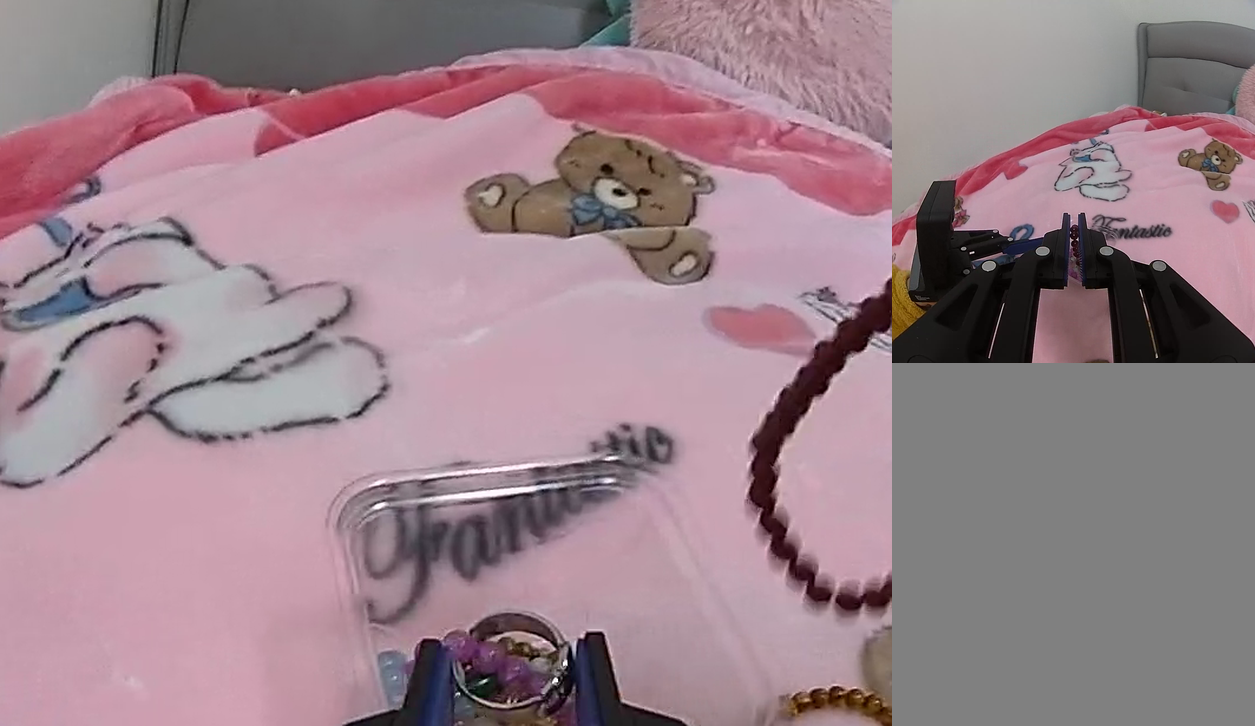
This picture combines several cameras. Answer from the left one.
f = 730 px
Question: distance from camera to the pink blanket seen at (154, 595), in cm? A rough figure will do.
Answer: Roughly 22 centimetres from the viewpoint.

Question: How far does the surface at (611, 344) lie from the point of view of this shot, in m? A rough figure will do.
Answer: The depth is 0.39 metres.

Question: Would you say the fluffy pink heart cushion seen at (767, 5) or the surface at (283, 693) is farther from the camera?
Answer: The fluffy pink heart cushion seen at (767, 5), it's more distant.

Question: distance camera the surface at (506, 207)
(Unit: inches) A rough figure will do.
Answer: That's 21 inches.

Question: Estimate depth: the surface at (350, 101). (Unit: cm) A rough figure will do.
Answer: 66 centimetres, roughly.

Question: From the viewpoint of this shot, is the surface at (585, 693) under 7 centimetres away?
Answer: Nope

